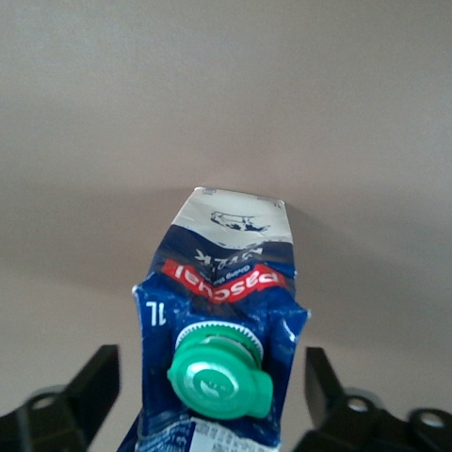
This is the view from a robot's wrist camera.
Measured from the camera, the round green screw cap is eleven centimetres away.
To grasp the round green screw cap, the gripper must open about three centimetres.
